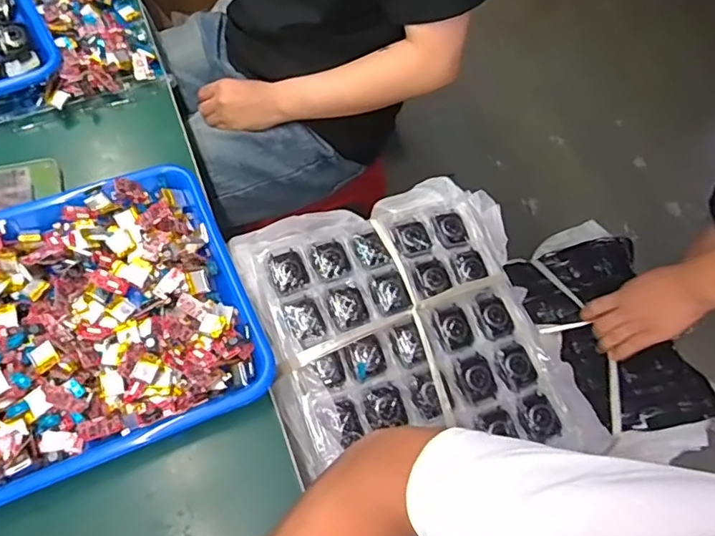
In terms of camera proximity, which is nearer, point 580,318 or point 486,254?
point 486,254

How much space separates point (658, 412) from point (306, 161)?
57.0cm

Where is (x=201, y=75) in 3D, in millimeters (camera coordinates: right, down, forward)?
(-240, -294, 821)

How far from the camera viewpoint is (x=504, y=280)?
2.029 ft

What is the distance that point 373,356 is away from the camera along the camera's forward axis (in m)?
0.556

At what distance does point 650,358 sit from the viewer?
30.94 inches

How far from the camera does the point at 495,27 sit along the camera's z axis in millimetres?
1749

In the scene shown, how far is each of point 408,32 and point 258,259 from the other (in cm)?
34.3

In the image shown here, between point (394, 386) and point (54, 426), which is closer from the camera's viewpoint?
point (54, 426)

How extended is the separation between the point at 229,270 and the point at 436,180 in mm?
291

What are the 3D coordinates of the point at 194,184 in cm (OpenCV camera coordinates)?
(-15.6, -8.0, 51.0)

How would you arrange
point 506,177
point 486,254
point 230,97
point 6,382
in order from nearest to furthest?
point 6,382, point 486,254, point 230,97, point 506,177

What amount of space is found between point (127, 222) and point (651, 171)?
1.517 metres

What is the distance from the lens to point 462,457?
333 millimetres

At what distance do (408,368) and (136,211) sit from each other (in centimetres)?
30.4

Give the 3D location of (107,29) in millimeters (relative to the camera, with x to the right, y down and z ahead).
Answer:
(-287, -274, 605)

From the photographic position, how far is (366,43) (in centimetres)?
70.9

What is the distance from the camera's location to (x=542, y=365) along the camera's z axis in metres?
0.583

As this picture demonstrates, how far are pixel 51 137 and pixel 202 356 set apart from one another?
306 millimetres

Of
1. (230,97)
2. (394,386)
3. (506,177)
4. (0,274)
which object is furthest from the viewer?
(506,177)

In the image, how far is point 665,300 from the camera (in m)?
0.686

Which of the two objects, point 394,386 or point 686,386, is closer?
point 394,386

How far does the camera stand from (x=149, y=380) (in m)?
0.409
